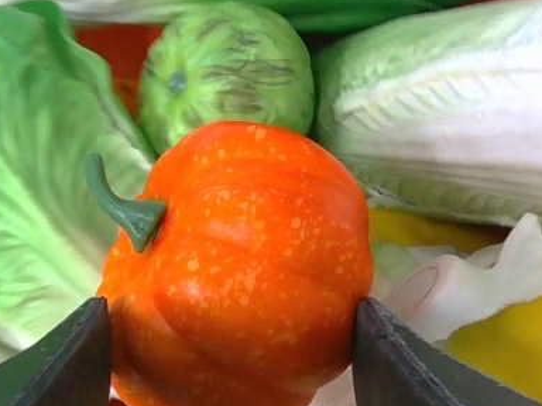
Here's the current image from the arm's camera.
the spot at pixel (11, 147) camera depth: 20.2 centimeters
closest between the spot at pixel (146, 76) and the spot at pixel (537, 160): The spot at pixel (537, 160)
the spot at pixel (240, 47) minus the spot at pixel (520, 226) depth: 5.9 centimeters
measured depth of the spot at pixel (484, 14): 19.1 centimeters
the spot at pixel (387, 329) depth (from camera): 12.0 centimeters
